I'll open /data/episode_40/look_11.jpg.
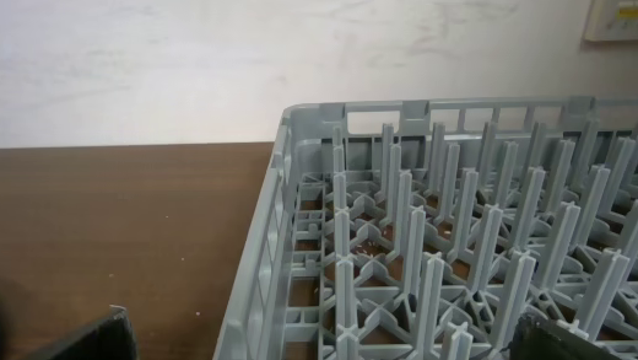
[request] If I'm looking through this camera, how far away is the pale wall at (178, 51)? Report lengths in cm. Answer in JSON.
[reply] {"estimate_cm": 54.3}
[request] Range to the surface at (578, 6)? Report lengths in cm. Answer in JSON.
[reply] {"estimate_cm": 47.7}
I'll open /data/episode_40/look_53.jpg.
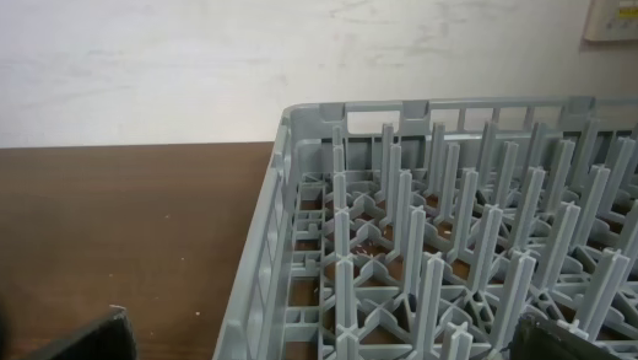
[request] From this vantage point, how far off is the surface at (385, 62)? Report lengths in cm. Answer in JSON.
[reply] {"estimate_cm": 52.8}
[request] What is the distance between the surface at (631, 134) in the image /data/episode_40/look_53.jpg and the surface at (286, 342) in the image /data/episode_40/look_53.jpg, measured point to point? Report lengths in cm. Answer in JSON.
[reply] {"estimate_cm": 39.8}
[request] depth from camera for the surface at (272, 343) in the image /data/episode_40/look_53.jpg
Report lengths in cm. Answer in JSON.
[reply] {"estimate_cm": 24.1}
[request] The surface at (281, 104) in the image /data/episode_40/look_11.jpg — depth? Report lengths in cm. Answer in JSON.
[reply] {"estimate_cm": 56.8}
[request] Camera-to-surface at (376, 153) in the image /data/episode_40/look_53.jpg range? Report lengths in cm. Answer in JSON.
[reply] {"estimate_cm": 45.5}
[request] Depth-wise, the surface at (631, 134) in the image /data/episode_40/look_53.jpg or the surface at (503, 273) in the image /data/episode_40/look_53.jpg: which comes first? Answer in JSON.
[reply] {"estimate": "surface at (503, 273) in the image /data/episode_40/look_53.jpg"}
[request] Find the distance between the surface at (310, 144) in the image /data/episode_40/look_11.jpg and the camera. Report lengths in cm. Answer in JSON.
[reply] {"estimate_cm": 44.1}
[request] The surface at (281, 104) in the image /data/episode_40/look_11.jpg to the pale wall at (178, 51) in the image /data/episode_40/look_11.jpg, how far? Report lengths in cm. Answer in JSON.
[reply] {"estimate_cm": 15.6}
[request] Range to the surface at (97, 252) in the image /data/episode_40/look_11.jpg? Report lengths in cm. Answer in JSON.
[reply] {"estimate_cm": 40.5}
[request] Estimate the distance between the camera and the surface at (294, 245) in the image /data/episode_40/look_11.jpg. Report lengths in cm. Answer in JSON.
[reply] {"estimate_cm": 38.1}
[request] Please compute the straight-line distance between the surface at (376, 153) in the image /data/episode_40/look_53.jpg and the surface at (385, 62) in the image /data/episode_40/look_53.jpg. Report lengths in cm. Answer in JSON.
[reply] {"estimate_cm": 14.6}
